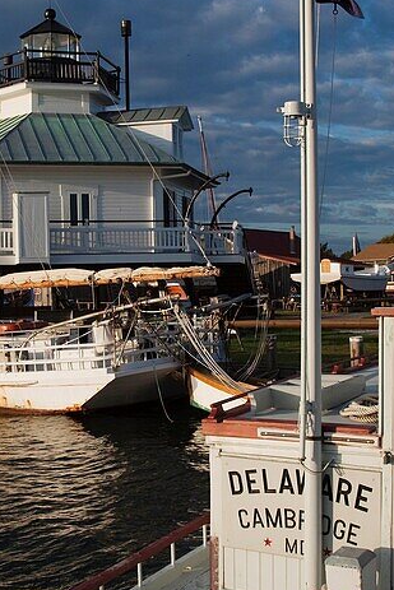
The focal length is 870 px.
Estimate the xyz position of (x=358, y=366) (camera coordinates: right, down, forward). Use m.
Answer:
(2.33, 1.03, 12.67)

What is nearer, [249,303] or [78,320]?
[78,320]

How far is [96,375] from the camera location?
93.9 ft

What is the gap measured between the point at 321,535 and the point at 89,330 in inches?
916

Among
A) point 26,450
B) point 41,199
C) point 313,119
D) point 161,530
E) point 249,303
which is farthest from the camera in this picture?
point 249,303

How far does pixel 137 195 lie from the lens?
136 feet

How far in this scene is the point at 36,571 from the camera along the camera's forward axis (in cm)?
1506

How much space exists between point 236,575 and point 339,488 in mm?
1470

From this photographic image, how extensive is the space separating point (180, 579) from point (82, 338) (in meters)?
21.1

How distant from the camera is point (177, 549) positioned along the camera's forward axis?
51.2 ft

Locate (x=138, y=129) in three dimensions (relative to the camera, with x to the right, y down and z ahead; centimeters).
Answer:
(-312, -875, 4585)

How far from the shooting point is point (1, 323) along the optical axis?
3353 centimetres

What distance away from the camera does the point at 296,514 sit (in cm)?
824

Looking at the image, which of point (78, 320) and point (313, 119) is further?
point (78, 320)

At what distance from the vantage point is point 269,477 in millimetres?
8338

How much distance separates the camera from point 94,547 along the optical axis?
1637 centimetres

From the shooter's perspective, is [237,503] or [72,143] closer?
[237,503]

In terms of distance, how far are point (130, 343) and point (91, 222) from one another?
12410 millimetres

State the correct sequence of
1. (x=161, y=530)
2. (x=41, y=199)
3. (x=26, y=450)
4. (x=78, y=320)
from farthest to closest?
(x=41, y=199) > (x=78, y=320) > (x=26, y=450) > (x=161, y=530)

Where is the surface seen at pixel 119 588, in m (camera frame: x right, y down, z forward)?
(-1.31, 4.91, 14.44)

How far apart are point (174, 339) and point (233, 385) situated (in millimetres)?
2975

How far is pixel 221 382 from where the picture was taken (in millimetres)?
28667

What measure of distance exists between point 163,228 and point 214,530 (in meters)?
31.0
